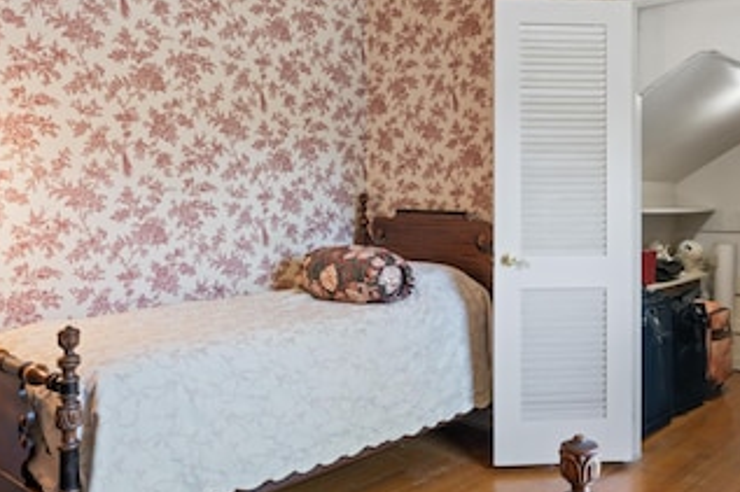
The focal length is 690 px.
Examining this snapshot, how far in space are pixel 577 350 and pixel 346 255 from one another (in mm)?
1158

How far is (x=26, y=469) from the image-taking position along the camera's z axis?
2384 millimetres

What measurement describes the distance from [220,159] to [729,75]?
2.84 metres

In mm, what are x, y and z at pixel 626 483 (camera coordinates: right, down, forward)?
(1112, 1024, 2878)

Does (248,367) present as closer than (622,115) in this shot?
Yes

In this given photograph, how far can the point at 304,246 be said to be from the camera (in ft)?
13.2

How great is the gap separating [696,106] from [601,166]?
139 cm

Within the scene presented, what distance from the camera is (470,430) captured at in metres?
3.69

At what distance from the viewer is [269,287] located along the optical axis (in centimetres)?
386

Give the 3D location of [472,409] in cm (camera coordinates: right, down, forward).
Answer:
(50, 77, 327)

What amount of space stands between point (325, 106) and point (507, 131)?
1.37m

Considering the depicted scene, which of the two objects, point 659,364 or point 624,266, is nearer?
point 624,266

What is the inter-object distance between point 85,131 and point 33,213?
40cm

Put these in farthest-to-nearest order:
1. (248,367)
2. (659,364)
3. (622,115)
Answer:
1. (659,364)
2. (622,115)
3. (248,367)

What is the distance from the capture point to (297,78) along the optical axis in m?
3.92

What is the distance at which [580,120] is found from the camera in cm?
301

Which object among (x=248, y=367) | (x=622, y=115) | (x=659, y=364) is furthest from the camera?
(x=659, y=364)

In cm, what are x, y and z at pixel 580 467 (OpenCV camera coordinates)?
(32, 33, 101)

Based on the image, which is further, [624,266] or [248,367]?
[624,266]

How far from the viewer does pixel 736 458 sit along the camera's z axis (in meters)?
3.08

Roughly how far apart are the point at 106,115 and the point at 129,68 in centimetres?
25

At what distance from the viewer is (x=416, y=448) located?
11.5 ft

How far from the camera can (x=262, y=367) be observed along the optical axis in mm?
2501
